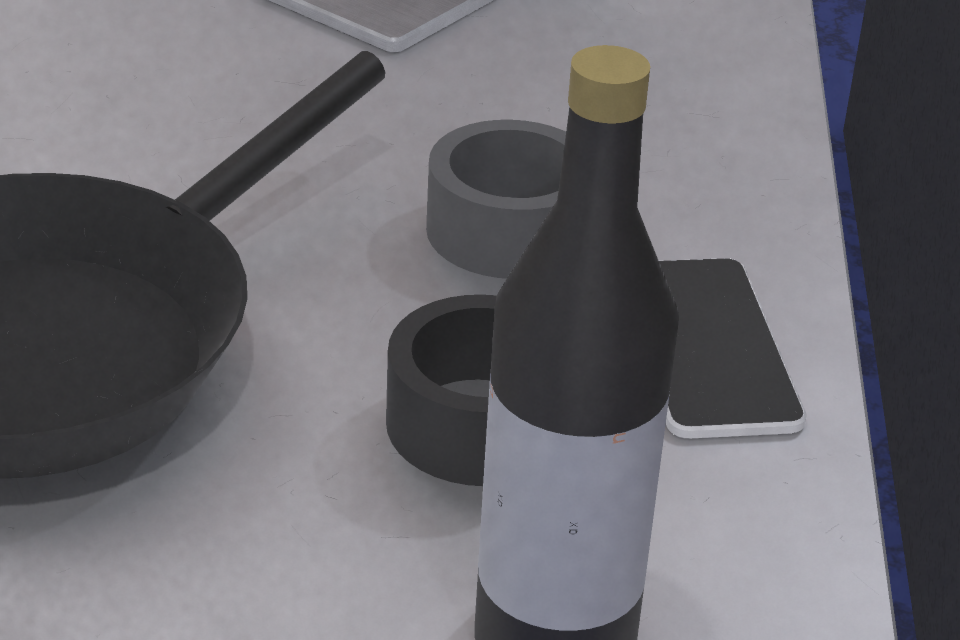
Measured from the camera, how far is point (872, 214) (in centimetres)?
266.7

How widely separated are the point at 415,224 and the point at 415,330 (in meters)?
0.179

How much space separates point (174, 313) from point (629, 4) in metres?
0.491

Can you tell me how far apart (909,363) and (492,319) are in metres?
1.337

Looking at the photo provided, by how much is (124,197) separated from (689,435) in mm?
351

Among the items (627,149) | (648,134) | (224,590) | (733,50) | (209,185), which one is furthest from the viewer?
(733,50)

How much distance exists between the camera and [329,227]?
1.208 meters

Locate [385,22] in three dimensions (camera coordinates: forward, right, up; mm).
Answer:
(1395, -65, 205)

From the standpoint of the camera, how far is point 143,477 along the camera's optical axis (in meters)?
1.017

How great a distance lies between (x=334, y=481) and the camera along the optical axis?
1021 mm

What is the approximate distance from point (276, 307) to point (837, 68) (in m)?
2.163

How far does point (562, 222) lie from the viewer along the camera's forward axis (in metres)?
0.795

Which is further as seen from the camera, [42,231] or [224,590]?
[42,231]

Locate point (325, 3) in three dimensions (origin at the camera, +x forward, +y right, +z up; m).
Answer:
(1.413, -0.108, 0.221)

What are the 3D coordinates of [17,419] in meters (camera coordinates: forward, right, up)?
(1.043, -0.239, -0.051)

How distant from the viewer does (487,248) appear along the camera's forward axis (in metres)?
1.163

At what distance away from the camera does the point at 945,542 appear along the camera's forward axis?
2.039 meters

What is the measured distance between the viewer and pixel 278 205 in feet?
4.017

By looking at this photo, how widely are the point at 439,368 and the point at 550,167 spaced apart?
0.641ft

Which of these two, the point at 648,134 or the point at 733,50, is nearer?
the point at 648,134

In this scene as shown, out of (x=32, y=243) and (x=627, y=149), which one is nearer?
(x=627, y=149)

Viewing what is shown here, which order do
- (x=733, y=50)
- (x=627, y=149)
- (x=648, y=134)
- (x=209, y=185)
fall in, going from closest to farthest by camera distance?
(x=627, y=149) → (x=209, y=185) → (x=648, y=134) → (x=733, y=50)

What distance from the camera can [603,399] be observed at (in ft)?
2.663
